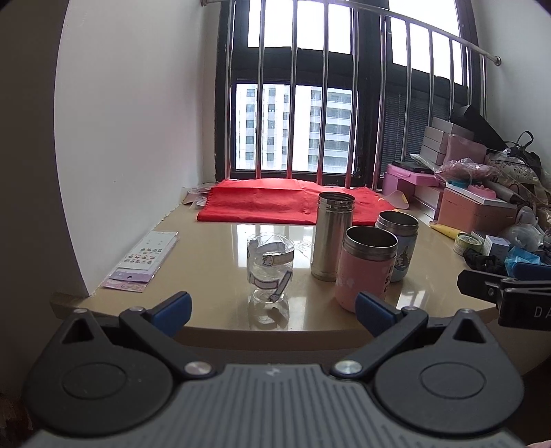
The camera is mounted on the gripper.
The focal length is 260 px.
Which is the far one, the spot at pixel (459, 100) or the spot at pixel (305, 277)?
Answer: spot at pixel (459, 100)
Which is the far one, the spot at pixel (179, 190) or the spot at pixel (405, 313)?
Answer: spot at pixel (179, 190)
Which is the far one, the spot at pixel (365, 271) or the spot at pixel (424, 193)?
Answer: spot at pixel (424, 193)
Find the distance between the spot at pixel (106, 153) and the camera. (Unit: mm) A rough figure will do.
Answer: 402
Distance of the spot at pixel (365, 271) relative to the spot at pixel (405, 313)? (Unit: mm) A rough figure will do.
Answer: 244
